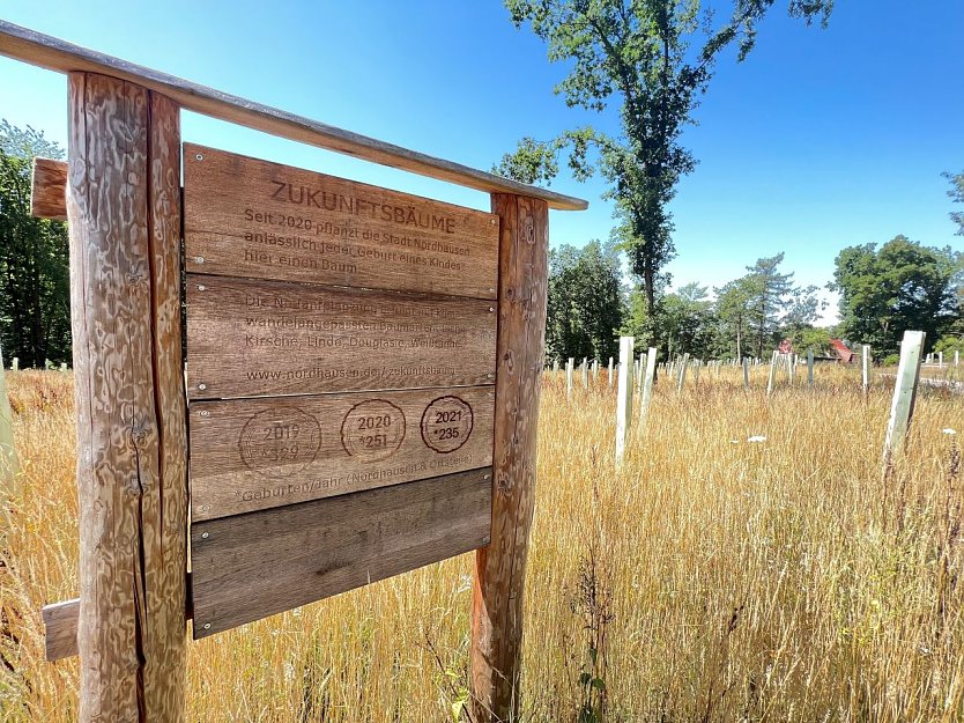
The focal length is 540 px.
Q: So how far away from us is pixel (397, 252) in this picture?
A: 1.53 metres.
Q: Camera distance of the bottom plank of sign at pixel (332, 546)?
A: 1.45 metres.
Q: What distance is the wooden sign board at pixel (330, 384) from the camera at?
A: 1.41 metres.
Q: For the engraved wooden plank at pixel (330, 229) and pixel (110, 463), whose distance to the camera is larger?
A: The engraved wooden plank at pixel (330, 229).
Q: The circular year stamp at pixel (280, 442) — depth?
A: 1.35 metres.
Q: Let me know the depth of pixel (162, 308).
A: 1.20 metres.
Q: Tell me the distance from the viewpoint to pixel (518, 207).
A: 1.80 metres.
